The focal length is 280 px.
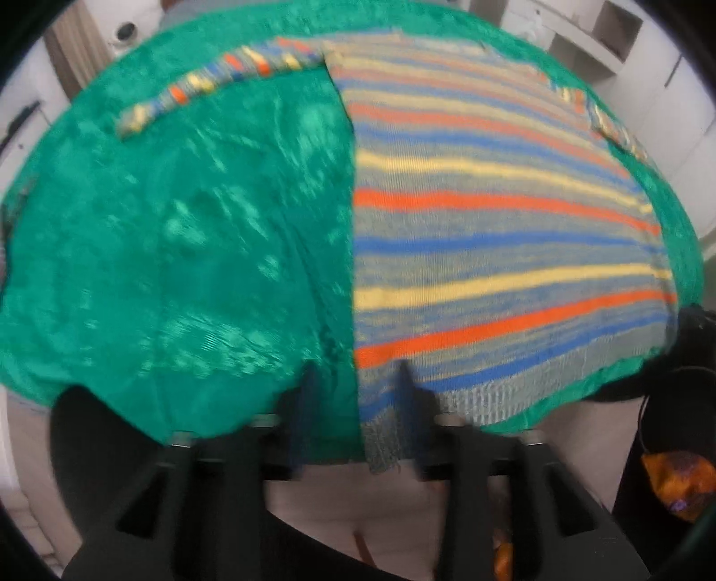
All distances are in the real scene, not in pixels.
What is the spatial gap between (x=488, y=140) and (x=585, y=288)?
124 mm

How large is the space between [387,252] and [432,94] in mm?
164

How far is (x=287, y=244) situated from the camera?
0.13 m

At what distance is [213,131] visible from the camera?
15.9 cm

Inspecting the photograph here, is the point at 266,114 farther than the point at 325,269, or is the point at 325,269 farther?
the point at 266,114

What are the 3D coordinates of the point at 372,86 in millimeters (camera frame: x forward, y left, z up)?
(176, -15, 169)

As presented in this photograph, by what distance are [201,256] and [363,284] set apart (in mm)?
83

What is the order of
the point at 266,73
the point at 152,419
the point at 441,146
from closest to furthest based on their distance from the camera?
the point at 152,419, the point at 441,146, the point at 266,73

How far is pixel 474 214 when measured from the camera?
5.40 inches

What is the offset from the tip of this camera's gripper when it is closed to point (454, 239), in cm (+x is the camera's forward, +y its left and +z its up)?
(0.1, -5.1, 6.3)

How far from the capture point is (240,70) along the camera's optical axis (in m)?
0.19

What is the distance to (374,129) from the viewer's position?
0.509 feet

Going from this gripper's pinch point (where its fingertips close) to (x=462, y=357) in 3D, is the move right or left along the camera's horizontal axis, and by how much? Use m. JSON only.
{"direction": "right", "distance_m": 0.049}

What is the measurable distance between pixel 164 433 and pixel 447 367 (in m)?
0.14

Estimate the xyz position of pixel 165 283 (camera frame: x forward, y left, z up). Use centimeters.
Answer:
(11.8, 9.7, 0.6)

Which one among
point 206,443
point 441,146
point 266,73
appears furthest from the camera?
point 266,73

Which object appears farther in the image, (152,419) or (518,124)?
(518,124)

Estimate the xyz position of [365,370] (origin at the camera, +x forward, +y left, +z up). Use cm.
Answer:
(11.0, -0.5, -3.1)

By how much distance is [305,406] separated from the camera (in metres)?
0.09

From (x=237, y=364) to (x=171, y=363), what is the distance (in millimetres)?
35

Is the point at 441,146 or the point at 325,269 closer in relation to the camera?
the point at 325,269

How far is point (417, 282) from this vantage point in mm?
123

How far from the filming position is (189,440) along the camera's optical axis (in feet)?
0.21

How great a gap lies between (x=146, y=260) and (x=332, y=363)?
0.388ft

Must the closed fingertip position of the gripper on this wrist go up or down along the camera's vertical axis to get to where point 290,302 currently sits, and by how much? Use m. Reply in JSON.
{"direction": "up", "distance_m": 0.031}

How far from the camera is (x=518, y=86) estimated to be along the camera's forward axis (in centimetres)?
22.2

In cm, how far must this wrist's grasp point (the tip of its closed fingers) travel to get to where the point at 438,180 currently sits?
11.2
